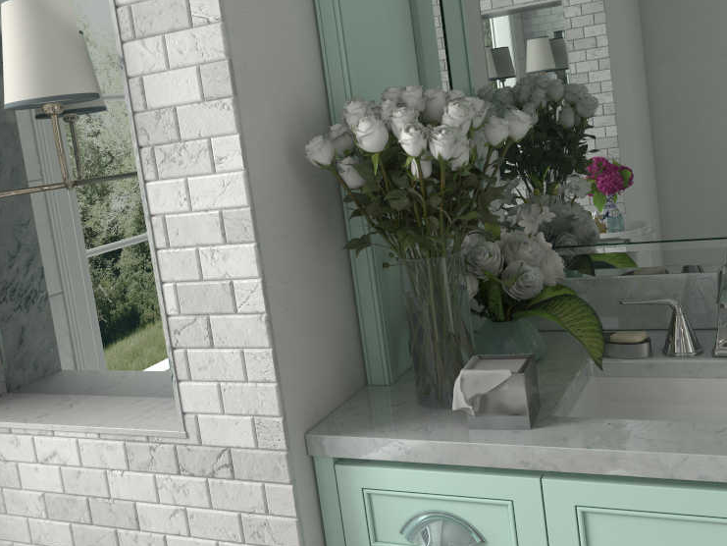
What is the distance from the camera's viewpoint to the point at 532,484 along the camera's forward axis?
1.55m

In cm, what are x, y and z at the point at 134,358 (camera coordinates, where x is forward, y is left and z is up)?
(201, 53, -20)

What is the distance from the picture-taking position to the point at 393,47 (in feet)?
6.77

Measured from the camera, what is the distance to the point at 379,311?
6.30 ft

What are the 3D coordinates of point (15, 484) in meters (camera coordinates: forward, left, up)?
(2.01, 0.80, -0.49)

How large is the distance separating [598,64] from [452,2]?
0.39 m

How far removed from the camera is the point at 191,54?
1.56m

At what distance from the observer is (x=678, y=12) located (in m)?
1.93

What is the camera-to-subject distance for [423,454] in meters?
1.62

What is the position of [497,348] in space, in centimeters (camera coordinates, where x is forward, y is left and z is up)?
(195, -30, -16)

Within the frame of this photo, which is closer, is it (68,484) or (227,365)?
(227,365)

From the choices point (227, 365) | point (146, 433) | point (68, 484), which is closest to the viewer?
point (227, 365)

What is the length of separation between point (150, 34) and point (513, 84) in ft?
3.06

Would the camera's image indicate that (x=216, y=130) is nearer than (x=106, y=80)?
Yes

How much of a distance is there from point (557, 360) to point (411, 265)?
47cm

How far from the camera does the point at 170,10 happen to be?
1554mm

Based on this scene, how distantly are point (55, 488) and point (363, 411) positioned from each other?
732mm

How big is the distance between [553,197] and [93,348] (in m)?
1.17

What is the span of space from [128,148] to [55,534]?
2.92ft

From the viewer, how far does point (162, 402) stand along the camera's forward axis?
1.97m

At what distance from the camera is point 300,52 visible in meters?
1.77

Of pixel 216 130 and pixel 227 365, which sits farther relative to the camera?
pixel 227 365

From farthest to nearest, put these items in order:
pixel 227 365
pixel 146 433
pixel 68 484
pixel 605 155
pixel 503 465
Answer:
pixel 605 155, pixel 68 484, pixel 146 433, pixel 227 365, pixel 503 465
